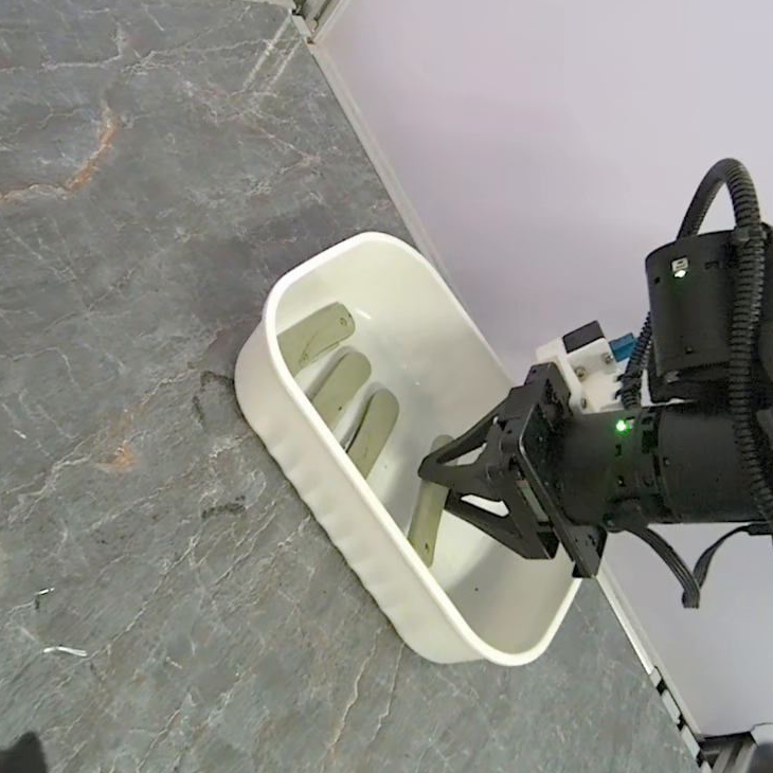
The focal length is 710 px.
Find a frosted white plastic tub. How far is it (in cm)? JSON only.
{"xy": [413, 318], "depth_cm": 48.9}
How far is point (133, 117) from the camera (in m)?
0.47
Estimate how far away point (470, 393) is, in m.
0.49
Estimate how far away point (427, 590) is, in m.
0.37
